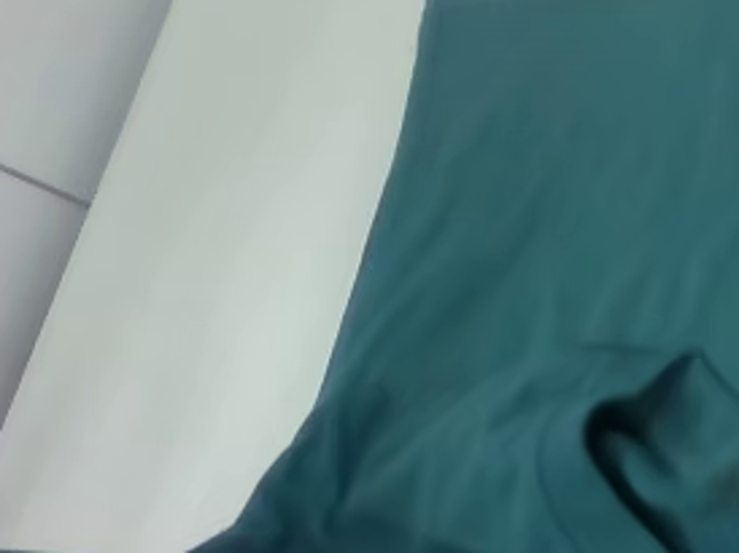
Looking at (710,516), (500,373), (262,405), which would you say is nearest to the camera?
(710,516)

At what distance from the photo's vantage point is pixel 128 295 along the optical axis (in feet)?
2.842

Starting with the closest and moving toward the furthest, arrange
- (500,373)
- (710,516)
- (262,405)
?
(710,516)
(500,373)
(262,405)

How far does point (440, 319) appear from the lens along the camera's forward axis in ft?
1.958

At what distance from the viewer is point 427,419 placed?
581mm

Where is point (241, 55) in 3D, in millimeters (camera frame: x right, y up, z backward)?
(-67, 116, -861)

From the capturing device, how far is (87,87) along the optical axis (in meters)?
0.982

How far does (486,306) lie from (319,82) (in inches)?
9.00

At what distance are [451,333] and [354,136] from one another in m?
0.162

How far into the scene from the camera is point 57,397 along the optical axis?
891 mm

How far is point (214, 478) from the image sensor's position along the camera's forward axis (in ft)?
2.340

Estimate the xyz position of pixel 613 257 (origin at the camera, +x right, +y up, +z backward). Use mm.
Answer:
(81, 6, -539)

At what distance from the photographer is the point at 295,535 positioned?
0.600 m

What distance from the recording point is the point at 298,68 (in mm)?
797

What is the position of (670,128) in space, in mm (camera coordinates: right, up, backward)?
(101, 50, -542)

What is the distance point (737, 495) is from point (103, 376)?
1.516ft

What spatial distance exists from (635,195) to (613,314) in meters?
0.043

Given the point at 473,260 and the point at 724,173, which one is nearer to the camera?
the point at 724,173

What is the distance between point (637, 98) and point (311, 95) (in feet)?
0.807

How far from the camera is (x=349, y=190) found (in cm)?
71.0

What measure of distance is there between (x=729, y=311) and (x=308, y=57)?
0.355 metres

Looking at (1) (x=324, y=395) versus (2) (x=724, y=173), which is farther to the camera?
(1) (x=324, y=395)

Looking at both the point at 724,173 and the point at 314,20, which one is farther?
the point at 314,20
